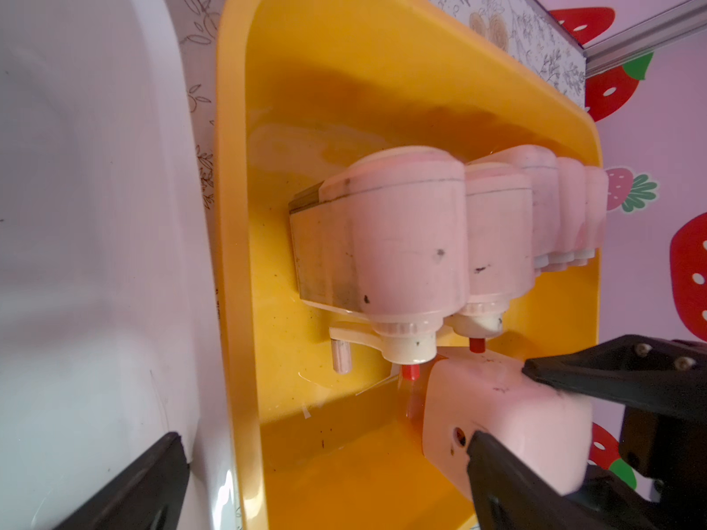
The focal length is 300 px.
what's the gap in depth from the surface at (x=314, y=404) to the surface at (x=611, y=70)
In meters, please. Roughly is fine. 0.37 m
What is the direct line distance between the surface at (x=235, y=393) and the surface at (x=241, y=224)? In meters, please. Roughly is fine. 0.05 m
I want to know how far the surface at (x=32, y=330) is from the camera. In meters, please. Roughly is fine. 0.10 m
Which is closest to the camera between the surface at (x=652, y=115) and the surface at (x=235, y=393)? the surface at (x=235, y=393)
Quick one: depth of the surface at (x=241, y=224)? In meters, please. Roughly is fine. 0.09 m
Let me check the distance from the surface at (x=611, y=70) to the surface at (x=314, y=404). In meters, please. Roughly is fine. 0.71 m
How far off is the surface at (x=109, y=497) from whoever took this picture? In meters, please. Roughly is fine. 0.06 m
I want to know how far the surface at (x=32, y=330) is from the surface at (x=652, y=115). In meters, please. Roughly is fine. 0.77 m
